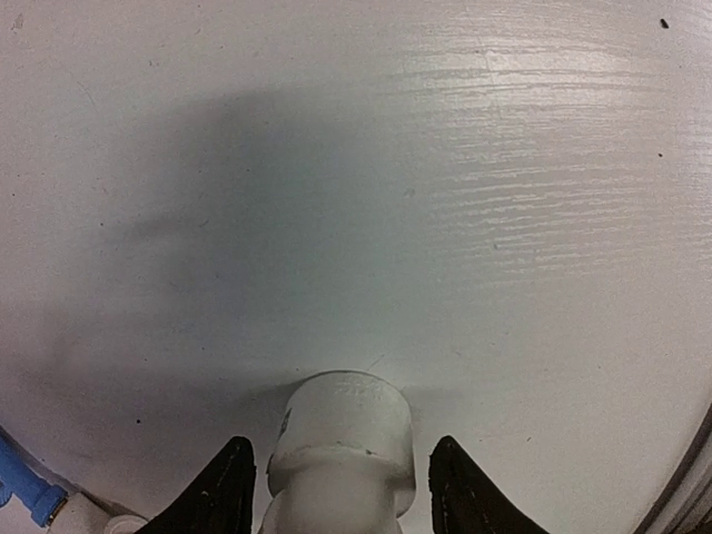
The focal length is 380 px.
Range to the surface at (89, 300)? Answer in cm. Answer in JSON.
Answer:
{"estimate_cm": 10.1}
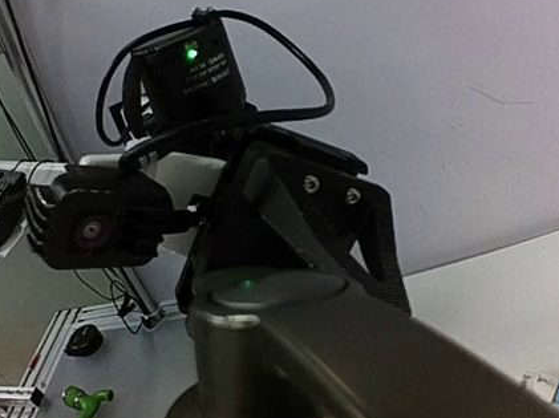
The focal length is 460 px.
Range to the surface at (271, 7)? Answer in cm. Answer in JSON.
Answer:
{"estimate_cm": 58.0}
